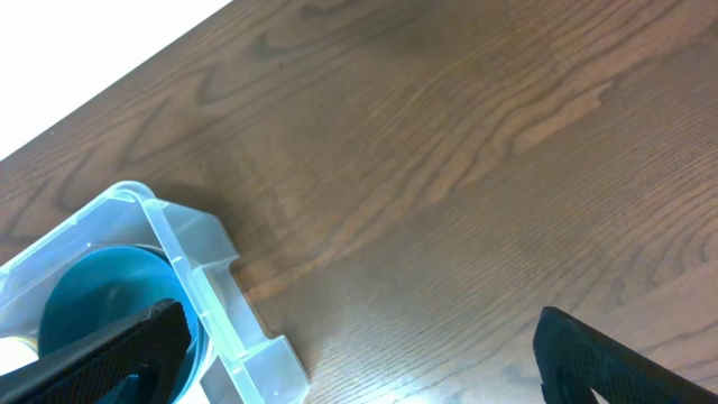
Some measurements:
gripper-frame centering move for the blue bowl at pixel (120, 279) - 25.3 cm to the left / 16.7 cm down
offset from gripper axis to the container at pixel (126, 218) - 22.1 cm to the left / 8.7 cm down
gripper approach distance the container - 23.3 cm
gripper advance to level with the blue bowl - 24.3 cm
